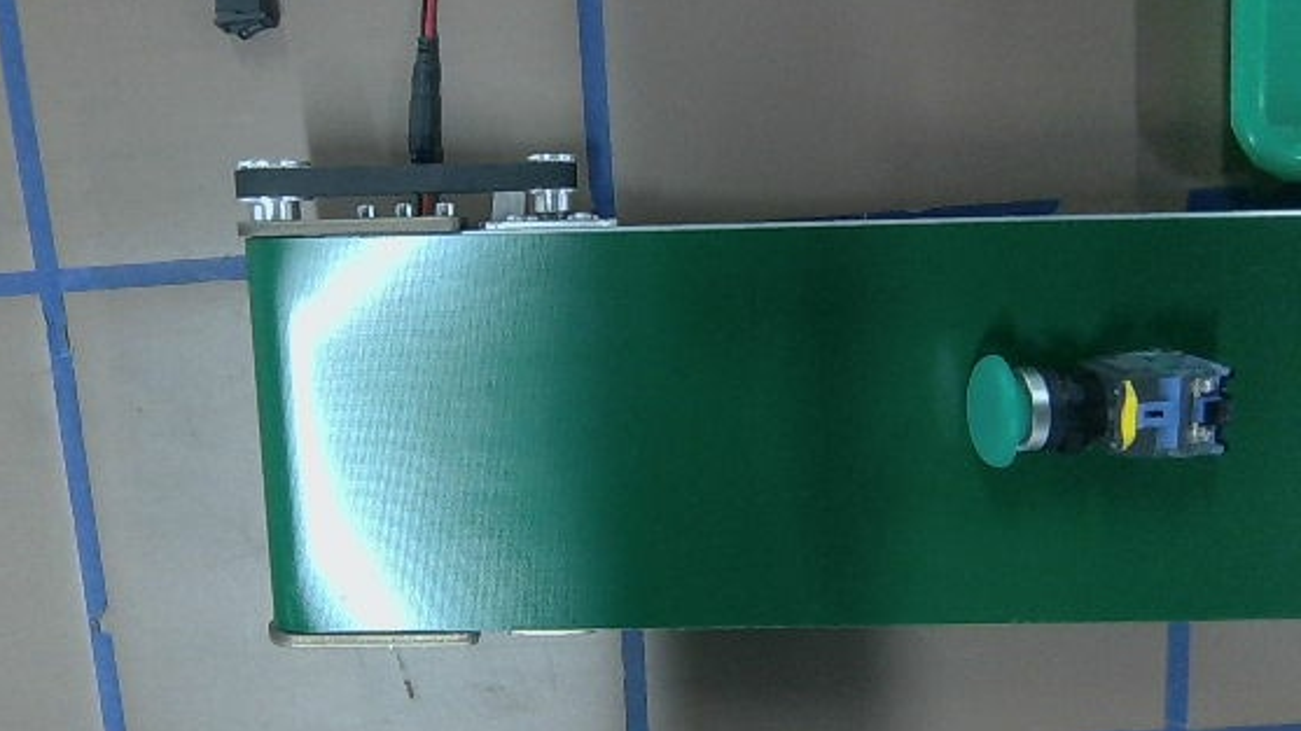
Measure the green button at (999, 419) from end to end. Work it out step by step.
Real size ≈ 3.8 cm
Edge pixels: (999, 356), (999, 465)
Apparent size = 465 - 356 = 109 px
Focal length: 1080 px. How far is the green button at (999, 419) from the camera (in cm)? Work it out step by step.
Depth = focal length · real size / apparent size = 1080 · 3.8 / 109 = 37.7 cm
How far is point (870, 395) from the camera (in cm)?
38.7
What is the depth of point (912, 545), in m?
0.393
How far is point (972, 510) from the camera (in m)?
0.391
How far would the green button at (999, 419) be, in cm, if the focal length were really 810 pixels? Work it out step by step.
Depth = focal length · real size / apparent size = 810 · 3.8 / 109 = 28.2 cm
